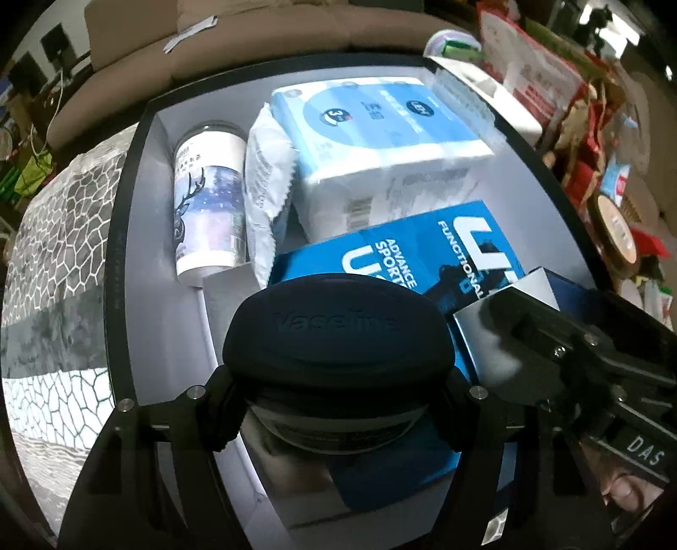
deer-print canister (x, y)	210,203
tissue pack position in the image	381,127
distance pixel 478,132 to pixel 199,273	24.9 centimetres.
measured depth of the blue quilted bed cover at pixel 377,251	Not in view.
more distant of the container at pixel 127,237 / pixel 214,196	Pixel 214,196.
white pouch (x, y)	267,186
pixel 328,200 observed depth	16.3 centimetres.
